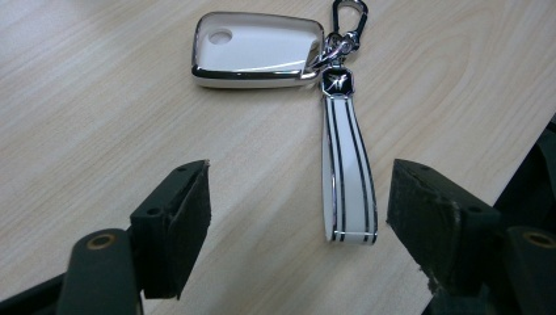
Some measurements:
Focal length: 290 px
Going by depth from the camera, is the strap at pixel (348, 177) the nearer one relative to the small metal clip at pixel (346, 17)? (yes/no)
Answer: Yes
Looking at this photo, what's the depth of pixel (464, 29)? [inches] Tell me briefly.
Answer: The z-distance from the camera to pixel (464, 29) is 7 in.
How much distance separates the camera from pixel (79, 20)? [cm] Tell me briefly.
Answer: Pixel (79, 20) has a depth from the camera of 16 cm.
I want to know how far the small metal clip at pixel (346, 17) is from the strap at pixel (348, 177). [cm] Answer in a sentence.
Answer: The actual distance between the small metal clip at pixel (346, 17) and the strap at pixel (348, 177) is close to 11 cm.
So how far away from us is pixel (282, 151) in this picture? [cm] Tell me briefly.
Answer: The range from the camera to pixel (282, 151) is 14 cm.
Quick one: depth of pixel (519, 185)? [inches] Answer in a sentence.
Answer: In this image, the depth of pixel (519, 185) is roughly 6 in.
